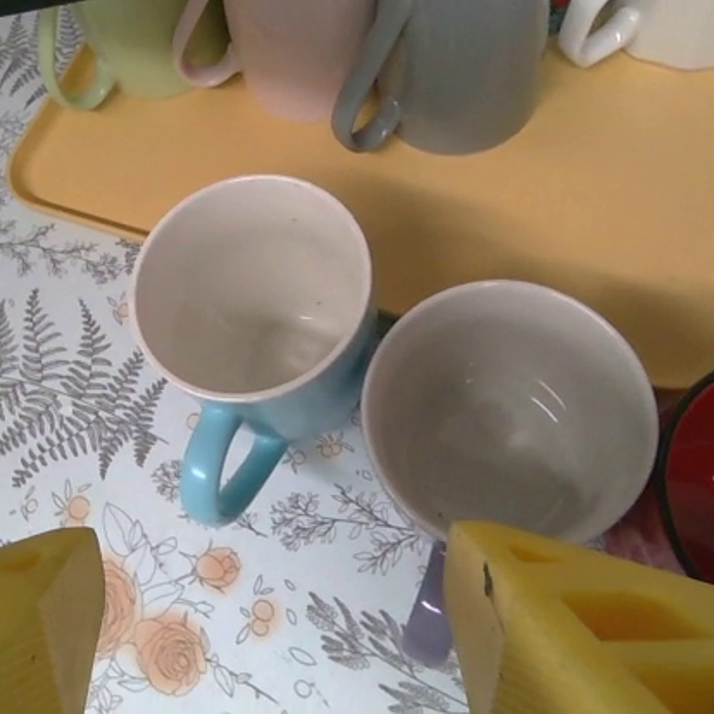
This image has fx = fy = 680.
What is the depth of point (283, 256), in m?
0.27
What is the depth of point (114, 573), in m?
0.29
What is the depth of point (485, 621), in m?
0.08
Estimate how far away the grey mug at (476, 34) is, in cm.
30.2
